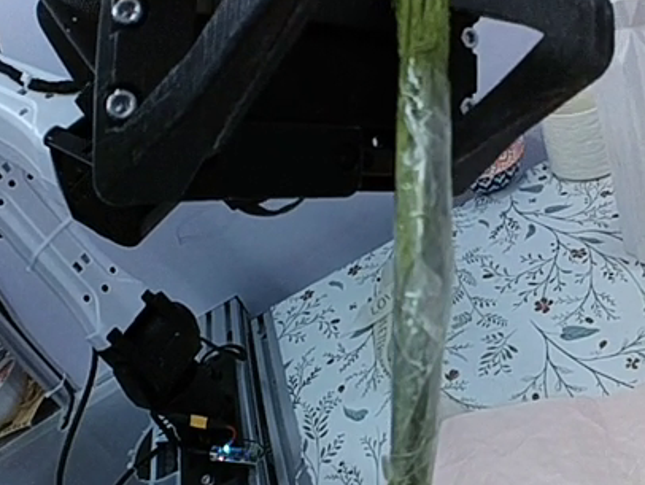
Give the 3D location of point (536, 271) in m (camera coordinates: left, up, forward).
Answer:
(-0.204, -0.026, 0.489)

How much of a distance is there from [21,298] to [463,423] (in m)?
0.586

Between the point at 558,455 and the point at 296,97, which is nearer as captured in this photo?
the point at 296,97

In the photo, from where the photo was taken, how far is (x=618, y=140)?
0.375m

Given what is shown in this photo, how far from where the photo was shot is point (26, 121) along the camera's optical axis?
0.280m

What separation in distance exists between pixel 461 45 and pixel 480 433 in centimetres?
30.1

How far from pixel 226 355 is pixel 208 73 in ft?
1.812

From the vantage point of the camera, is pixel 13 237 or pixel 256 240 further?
pixel 256 240

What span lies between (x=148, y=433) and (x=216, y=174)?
1.690 feet

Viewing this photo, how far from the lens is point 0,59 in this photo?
1.042 feet

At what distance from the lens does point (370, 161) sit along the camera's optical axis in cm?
15.6

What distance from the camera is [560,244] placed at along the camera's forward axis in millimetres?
504

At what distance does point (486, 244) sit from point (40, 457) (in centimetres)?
64.2

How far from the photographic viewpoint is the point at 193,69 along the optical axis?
86 mm

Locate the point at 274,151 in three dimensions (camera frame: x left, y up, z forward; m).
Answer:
(0.013, 0.024, 0.140)

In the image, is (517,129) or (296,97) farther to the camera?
(296,97)

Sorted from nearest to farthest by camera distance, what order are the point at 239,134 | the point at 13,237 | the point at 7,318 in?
the point at 239,134
the point at 13,237
the point at 7,318

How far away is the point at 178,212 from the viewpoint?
65.5 centimetres

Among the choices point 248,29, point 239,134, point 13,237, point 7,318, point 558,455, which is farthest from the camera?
point 7,318

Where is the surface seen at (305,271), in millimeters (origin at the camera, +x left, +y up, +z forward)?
(22, -38, 716)

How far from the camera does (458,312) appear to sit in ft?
1.627

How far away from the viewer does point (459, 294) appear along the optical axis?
20.36 inches

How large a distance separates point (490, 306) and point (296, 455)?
0.731ft
